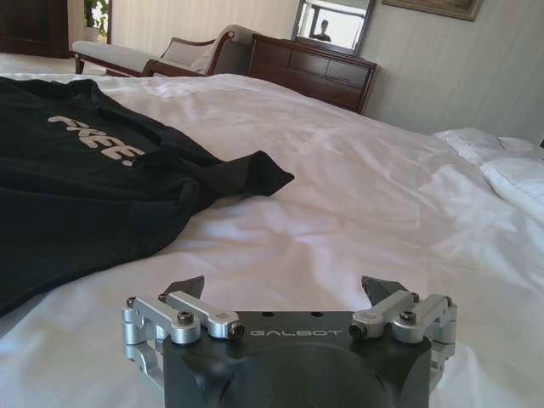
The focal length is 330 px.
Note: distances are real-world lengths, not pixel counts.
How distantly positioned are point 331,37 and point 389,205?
10.425 feet

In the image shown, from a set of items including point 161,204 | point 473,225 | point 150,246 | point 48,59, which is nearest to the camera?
point 150,246

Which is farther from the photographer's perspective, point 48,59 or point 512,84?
point 48,59

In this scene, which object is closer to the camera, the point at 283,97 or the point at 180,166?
the point at 180,166

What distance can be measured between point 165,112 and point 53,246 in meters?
0.495

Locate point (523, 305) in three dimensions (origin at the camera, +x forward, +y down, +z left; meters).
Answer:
(0.333, 0.100, -0.257)

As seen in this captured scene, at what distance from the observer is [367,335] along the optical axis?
121 mm

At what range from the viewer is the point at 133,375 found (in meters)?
0.198

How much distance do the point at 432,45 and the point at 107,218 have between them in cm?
346.5

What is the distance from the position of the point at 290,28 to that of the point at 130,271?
3638mm

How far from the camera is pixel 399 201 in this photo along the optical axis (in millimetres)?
589

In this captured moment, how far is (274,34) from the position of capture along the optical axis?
3447 millimetres

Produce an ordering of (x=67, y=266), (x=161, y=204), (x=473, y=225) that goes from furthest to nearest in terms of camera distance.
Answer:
(x=473, y=225), (x=161, y=204), (x=67, y=266)

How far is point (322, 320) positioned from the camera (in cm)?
13.3

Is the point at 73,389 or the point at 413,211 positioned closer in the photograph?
the point at 73,389

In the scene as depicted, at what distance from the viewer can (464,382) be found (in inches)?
9.15

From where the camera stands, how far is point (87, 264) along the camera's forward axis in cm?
26.1

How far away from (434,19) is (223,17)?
2100 mm

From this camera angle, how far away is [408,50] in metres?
3.068

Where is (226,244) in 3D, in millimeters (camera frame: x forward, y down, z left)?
(341, 39, 42)

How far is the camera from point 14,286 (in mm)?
231

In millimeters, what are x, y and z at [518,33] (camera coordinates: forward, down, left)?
(2751, -1443, -2081)

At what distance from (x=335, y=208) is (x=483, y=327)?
9.94 inches
